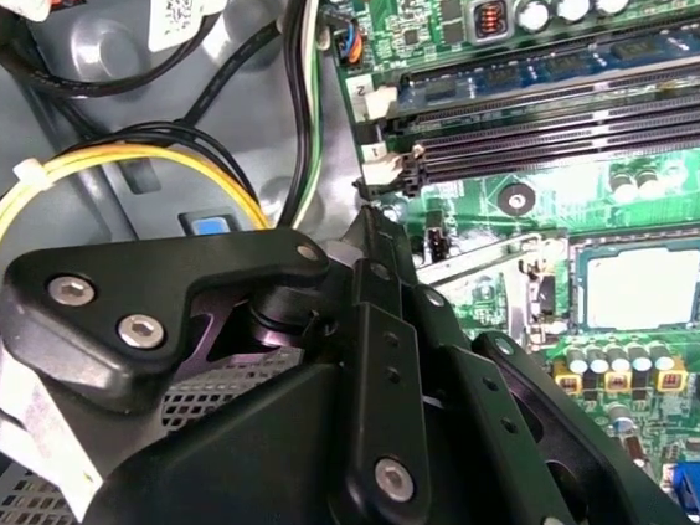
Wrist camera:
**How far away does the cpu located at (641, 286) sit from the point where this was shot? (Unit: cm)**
16.7 cm

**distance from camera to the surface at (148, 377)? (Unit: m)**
0.069 m

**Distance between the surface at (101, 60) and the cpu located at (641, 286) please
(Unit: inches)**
8.0 in

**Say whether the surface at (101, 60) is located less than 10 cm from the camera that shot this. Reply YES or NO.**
NO

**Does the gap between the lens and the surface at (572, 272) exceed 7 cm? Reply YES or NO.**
YES

